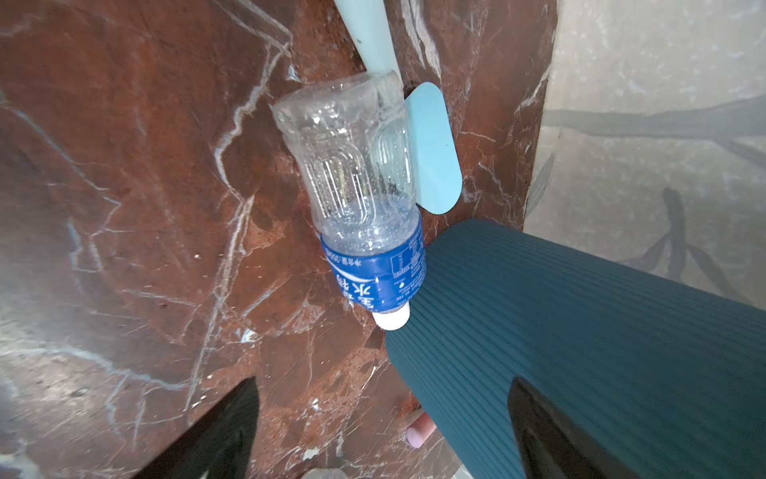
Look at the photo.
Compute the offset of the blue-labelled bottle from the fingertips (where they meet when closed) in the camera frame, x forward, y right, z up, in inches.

[0.5, -0.6, 3.7]

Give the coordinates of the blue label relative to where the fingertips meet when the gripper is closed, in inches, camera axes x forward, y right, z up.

[2.4, 0.0, 1.1]

